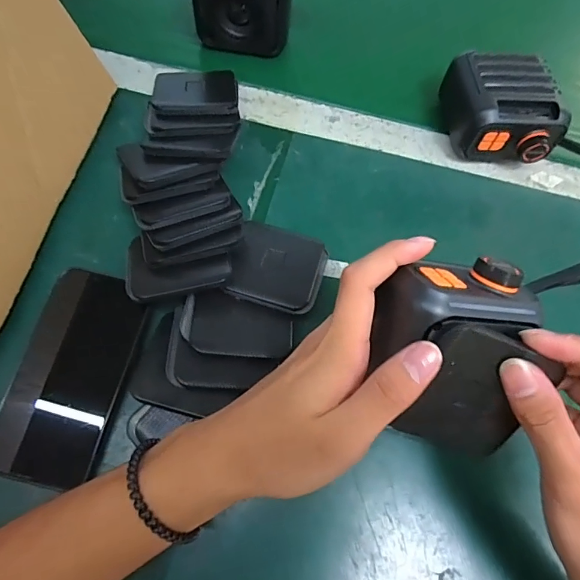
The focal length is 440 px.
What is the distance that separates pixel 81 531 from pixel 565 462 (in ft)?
0.805

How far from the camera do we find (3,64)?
0.290 m

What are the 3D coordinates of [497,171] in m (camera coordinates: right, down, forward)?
(0.189, -0.108, 0.400)

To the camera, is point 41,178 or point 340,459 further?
point 41,178

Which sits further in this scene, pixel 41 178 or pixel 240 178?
pixel 240 178

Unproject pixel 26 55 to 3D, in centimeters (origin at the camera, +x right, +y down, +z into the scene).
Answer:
(-18.3, -16.3, 30.5)

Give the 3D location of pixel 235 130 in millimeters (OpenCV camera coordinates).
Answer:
(-46, -134, 368)

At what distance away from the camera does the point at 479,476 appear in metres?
0.314

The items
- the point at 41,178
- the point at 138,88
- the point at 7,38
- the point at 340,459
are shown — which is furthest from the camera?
the point at 138,88

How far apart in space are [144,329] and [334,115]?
261 millimetres

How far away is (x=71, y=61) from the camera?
1.127ft

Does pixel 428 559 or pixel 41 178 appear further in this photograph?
pixel 41 178

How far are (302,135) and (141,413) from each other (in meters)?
0.273

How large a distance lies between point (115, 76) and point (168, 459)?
0.348 metres

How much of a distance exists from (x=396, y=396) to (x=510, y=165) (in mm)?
297

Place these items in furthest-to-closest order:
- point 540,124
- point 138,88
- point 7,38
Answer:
point 138,88, point 540,124, point 7,38

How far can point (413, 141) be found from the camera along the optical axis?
16.09 inches

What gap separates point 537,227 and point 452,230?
75mm

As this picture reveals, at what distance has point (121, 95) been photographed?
401mm

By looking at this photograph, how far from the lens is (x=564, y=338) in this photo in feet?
0.683

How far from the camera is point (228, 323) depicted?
0.314m

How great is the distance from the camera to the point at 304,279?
1.090 feet

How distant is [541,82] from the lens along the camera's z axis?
0.373 meters
